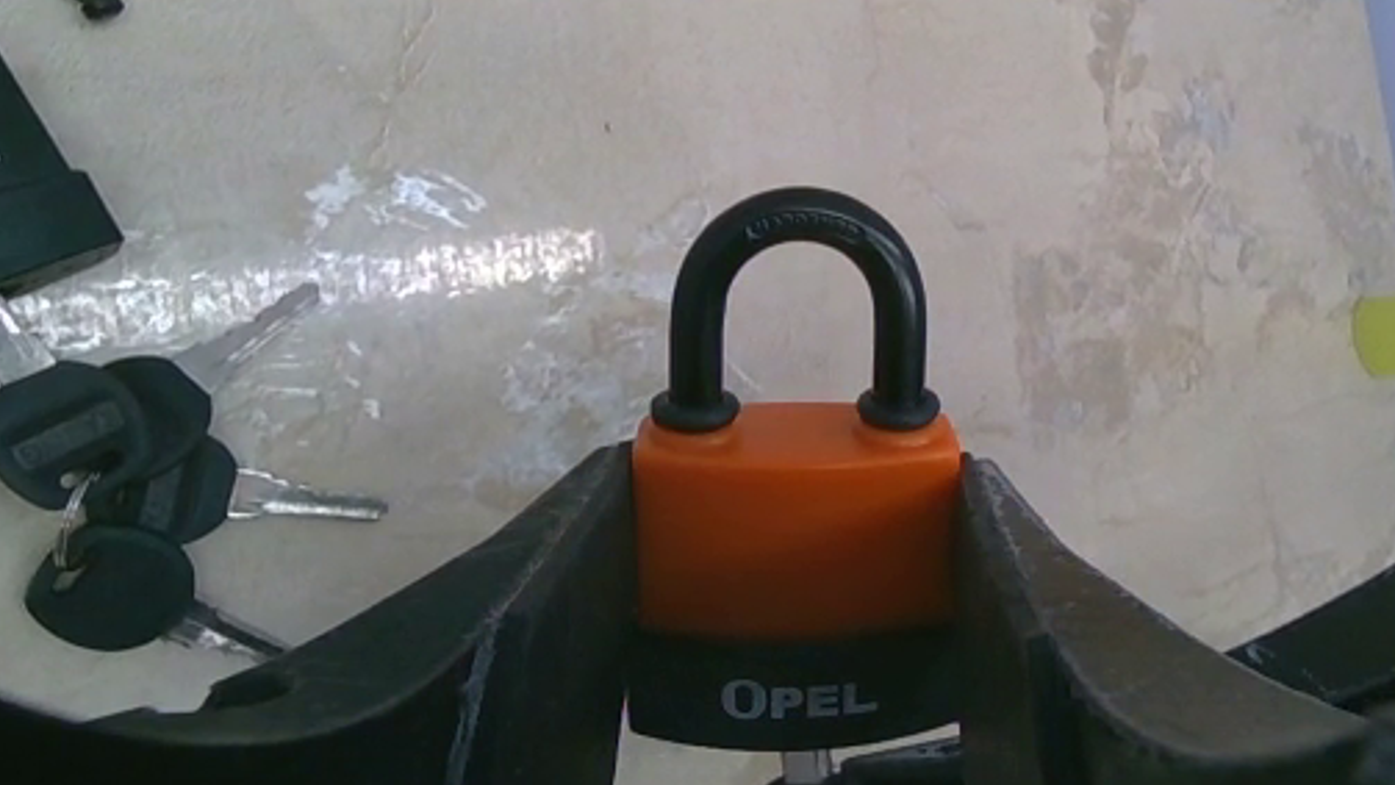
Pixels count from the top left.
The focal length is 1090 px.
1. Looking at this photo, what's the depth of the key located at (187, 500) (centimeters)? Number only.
24.0
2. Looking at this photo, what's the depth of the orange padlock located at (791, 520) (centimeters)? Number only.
13.3
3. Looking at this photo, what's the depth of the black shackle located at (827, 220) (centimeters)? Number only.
13.0
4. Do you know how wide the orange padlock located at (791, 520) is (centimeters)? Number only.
4.0
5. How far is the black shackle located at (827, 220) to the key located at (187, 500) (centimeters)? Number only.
19.0
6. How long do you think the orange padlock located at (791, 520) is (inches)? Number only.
2.8
